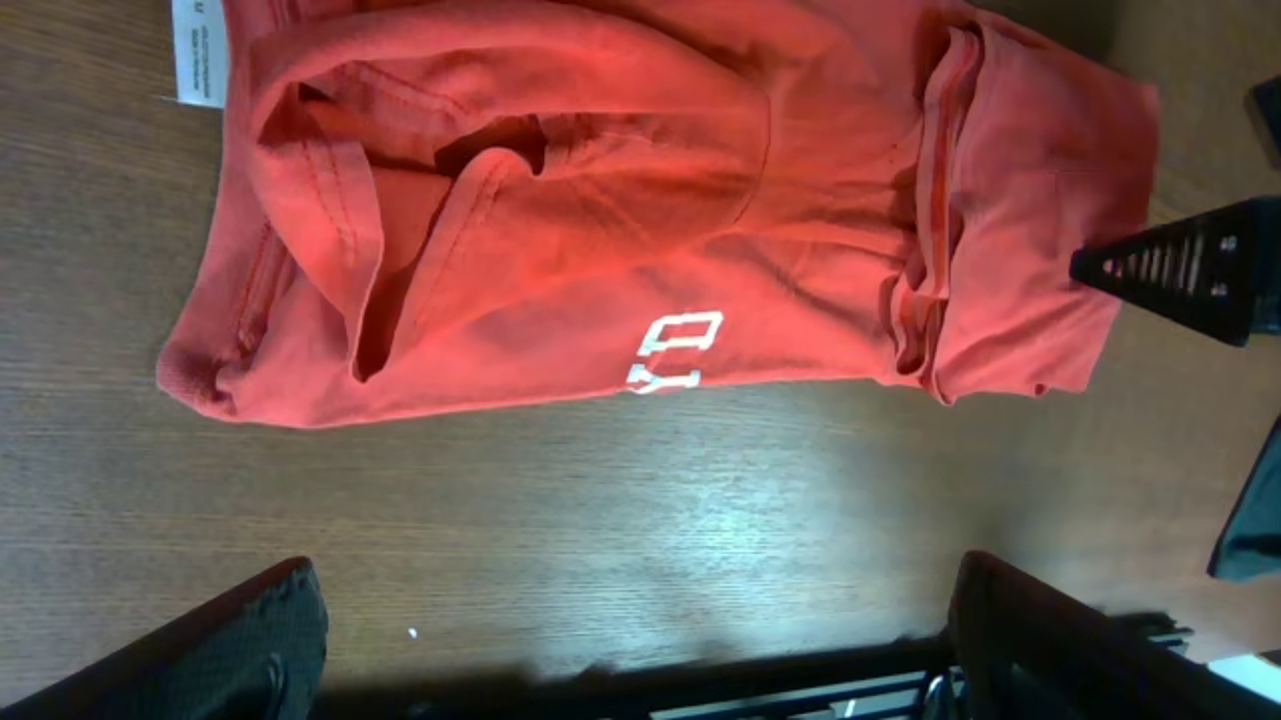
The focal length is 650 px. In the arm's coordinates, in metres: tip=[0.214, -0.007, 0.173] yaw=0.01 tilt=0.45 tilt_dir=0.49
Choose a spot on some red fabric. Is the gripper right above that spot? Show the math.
Red fabric: at (531, 177)
Where the gripper would land: (459, 343)
Offset right in the image: about 0.028 m
Offset up in the image: about 0.063 m
Image right, in the arm's axes = (cos(yaw), sin(yaw)) = (cos(0.01), sin(0.01)) = (1.000, 0.010)
Image up, in the arm's axes = (-sin(yaw), cos(yaw)) = (-0.010, 1.000)
Move = offset right * image right + offset up * image up = 0.028 * (1.000, 0.010) + 0.063 * (-0.010, 1.000) = (0.027, 0.063) m
Goal = tip + move = (0.214, -0.007) + (0.027, 0.063) = (0.241, 0.056) m
Distance to move = sqrt(0.027^2 + 0.063^2) = 0.069 m
Lined up (within 0.02 m)? 0.069 >= 0.02, so no
